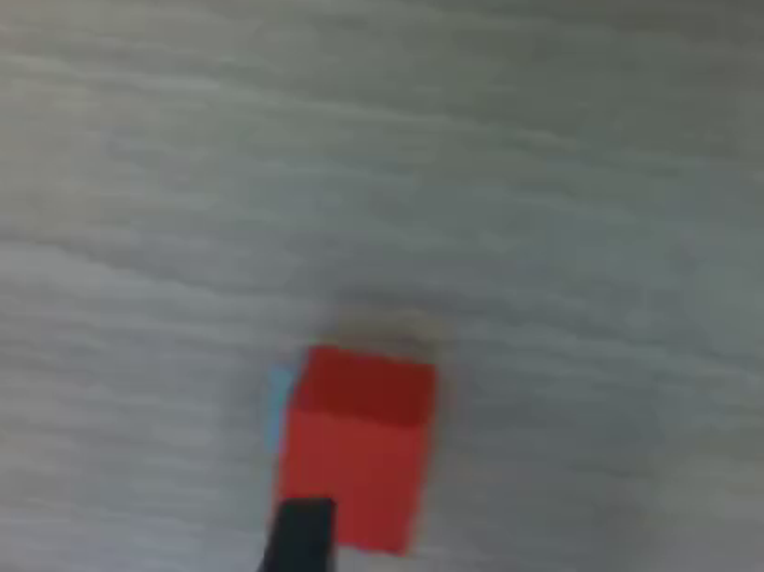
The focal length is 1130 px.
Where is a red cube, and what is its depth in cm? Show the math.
Position in the image: (359, 415)
Opposite edges: (285, 436), (424, 462)
Size in the image = sqrt((424 - 285)^2 + (462 - 436)^2) = 141 px
Physical size: about 2.5 cm
Distance from the camera = focal length * physical size / size in the image = 1130 * 2.5 / 141 = 20.0 cm
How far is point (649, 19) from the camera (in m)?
0.199
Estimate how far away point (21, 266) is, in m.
0.226
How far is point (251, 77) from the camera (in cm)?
21.0
